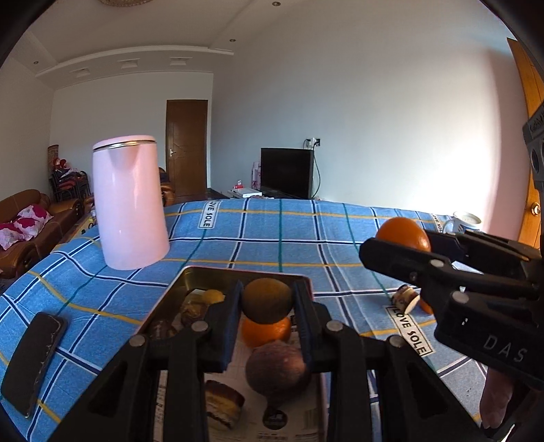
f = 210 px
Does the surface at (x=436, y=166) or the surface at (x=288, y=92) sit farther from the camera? the surface at (x=288, y=92)
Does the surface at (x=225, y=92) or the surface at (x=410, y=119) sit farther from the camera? the surface at (x=225, y=92)
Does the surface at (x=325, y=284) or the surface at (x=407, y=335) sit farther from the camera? the surface at (x=325, y=284)
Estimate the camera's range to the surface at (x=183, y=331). around 6.9cm
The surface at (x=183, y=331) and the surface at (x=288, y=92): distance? around 232.2cm
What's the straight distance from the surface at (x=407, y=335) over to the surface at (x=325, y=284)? around 13.9cm
